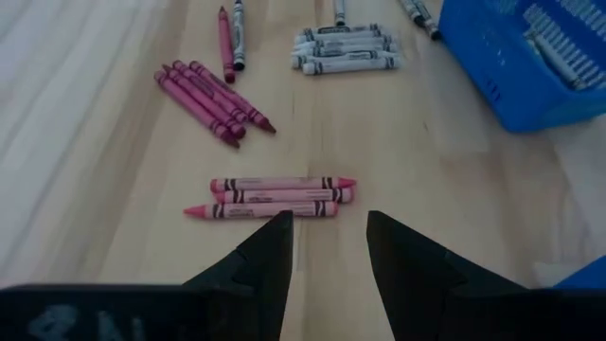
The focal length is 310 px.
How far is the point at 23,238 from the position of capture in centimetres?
17.3

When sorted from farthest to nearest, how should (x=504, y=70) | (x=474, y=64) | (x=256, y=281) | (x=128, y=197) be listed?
1. (x=474, y=64)
2. (x=504, y=70)
3. (x=128, y=197)
4. (x=256, y=281)

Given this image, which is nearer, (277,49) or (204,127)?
(204,127)

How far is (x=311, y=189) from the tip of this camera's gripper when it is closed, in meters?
0.083

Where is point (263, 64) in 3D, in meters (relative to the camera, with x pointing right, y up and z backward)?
(-0.034, 0.089, -0.252)

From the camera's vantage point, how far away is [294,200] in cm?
18.9

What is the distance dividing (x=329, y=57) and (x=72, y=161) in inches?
7.89

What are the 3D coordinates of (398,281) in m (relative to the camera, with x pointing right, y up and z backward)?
(0.024, -0.028, -0.080)

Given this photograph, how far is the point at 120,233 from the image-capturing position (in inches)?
7.00

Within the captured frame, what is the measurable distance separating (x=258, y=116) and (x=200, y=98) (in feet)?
0.150

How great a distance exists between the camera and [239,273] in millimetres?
63

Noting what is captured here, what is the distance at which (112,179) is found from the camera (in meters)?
0.194

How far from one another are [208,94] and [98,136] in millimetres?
80

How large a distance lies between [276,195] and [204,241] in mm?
50

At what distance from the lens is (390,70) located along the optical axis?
0.846 ft

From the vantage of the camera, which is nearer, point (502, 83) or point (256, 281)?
point (256, 281)

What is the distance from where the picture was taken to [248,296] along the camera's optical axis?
0.052m

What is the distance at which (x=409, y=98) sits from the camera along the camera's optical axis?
0.243m

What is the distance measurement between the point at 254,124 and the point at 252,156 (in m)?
0.027

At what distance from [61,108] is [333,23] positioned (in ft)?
0.761

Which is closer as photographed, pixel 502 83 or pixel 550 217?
pixel 550 217

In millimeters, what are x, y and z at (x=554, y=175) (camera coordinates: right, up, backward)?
(178, -2, -217)

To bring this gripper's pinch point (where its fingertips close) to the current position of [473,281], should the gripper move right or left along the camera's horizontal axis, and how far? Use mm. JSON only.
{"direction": "right", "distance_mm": 23}

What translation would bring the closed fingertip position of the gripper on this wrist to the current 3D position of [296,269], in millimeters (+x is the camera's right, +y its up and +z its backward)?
(-15, -36, -65)

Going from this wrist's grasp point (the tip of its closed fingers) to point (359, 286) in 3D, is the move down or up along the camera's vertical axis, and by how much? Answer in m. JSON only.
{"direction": "down", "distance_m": 0.045}

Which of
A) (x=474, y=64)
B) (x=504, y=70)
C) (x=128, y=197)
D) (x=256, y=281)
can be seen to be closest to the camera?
(x=256, y=281)

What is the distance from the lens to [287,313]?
16.3 cm
